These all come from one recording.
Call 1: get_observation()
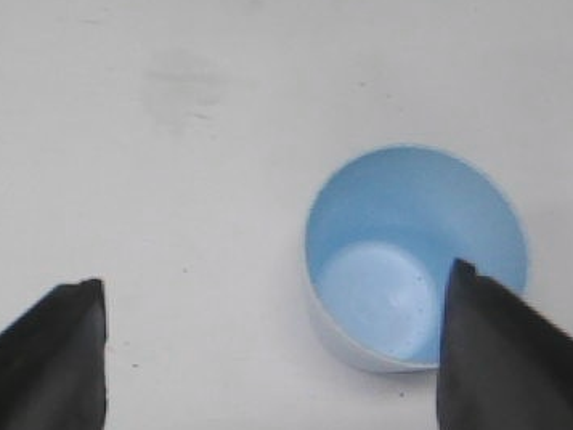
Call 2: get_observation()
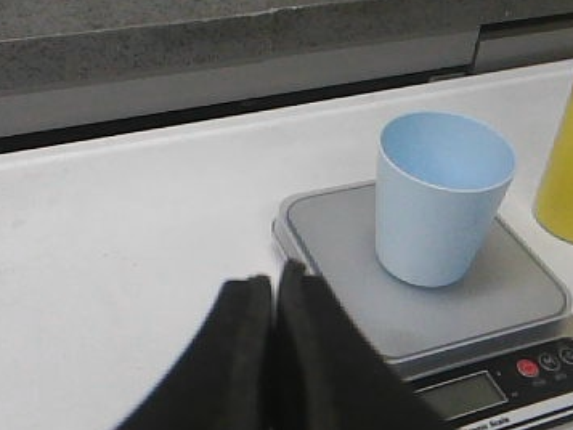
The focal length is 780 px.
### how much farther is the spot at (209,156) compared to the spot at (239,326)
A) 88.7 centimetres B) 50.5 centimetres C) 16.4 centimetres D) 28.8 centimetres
B

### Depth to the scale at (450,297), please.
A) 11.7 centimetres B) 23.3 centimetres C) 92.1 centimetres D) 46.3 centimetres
D

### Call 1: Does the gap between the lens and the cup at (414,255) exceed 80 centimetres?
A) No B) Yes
A

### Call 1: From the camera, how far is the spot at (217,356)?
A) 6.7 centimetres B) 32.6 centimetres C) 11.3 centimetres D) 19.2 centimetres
B

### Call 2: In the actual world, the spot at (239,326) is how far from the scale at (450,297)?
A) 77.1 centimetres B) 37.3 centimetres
B

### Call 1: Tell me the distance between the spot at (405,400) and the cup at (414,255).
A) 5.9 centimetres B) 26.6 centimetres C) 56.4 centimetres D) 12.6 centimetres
A

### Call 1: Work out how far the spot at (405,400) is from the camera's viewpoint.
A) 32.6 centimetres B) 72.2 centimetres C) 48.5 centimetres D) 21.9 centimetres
A

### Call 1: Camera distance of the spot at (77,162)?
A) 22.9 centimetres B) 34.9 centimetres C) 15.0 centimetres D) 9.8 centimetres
B

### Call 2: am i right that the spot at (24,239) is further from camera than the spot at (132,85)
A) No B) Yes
A

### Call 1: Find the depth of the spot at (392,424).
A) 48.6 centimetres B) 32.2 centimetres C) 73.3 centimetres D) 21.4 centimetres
B

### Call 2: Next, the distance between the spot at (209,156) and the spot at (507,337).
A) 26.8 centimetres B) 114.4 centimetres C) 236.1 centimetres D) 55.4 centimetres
A

